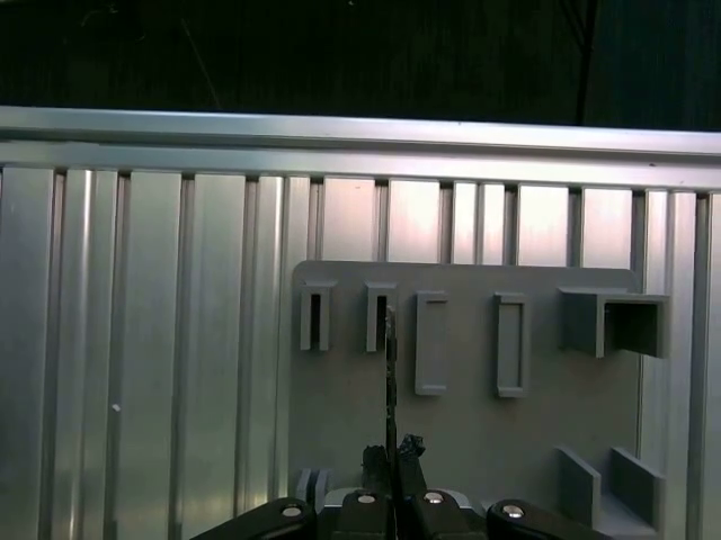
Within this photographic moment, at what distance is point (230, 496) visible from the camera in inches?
10.60

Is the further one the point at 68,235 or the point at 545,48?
the point at 545,48

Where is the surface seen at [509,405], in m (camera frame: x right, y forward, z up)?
(0.090, 0.264, -0.077)

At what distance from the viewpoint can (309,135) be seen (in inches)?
10.61

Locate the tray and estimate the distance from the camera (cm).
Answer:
(472, 429), 26.4 cm

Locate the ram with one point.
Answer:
(390,371)

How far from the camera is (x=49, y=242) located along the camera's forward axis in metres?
0.269

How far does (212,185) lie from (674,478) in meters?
0.334

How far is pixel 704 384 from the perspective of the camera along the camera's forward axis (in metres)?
0.271

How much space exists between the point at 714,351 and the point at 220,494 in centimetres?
31.5

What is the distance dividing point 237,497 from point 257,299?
0.399 ft

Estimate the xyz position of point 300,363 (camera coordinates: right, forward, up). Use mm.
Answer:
(-35, 265, -52)

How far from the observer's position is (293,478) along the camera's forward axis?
0.263 m

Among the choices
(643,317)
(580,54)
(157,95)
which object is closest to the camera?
(643,317)

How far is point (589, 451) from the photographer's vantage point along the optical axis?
10.38 inches

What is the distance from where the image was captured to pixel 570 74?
1068 mm

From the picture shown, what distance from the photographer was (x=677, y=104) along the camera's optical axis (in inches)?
42.29

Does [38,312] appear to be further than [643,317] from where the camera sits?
Yes

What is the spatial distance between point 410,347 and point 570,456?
0.108 meters
